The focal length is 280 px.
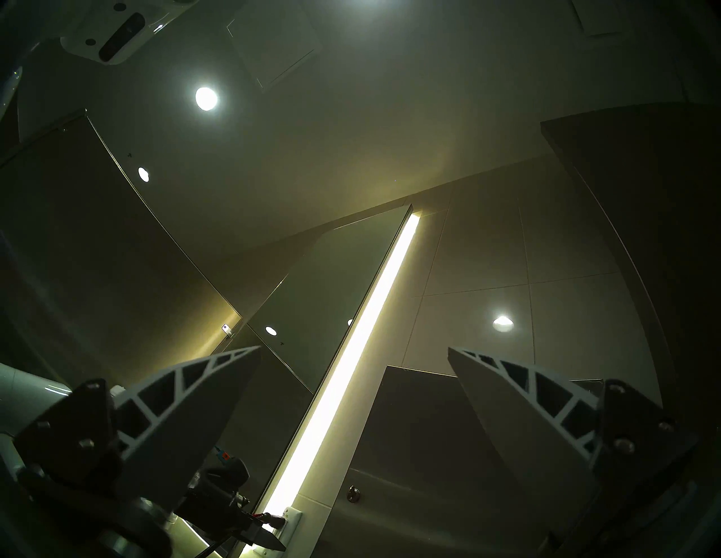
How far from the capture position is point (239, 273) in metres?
2.132

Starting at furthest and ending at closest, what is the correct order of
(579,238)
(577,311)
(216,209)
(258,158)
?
1. (216,209)
2. (258,158)
3. (579,238)
4. (577,311)

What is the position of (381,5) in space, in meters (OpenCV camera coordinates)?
(0.122, -1.266, 1.064)

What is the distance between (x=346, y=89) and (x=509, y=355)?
1.496 metres

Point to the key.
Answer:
[353, 494]

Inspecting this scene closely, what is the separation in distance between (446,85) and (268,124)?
1122 mm

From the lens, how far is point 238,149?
75.34 inches

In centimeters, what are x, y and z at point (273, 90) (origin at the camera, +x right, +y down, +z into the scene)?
(-49.3, -112.2, 153.5)

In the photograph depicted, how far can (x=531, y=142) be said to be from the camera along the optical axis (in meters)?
1.221

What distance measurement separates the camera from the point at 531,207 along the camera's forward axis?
938mm

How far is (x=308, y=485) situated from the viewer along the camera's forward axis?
20.76 inches

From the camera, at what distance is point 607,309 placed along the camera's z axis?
0.505 m

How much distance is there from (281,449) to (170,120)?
2523mm

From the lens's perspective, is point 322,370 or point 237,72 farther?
point 237,72

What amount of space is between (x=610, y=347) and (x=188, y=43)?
8.347 ft

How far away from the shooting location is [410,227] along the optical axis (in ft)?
4.251

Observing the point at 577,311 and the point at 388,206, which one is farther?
the point at 388,206

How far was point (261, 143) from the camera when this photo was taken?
181.0 cm
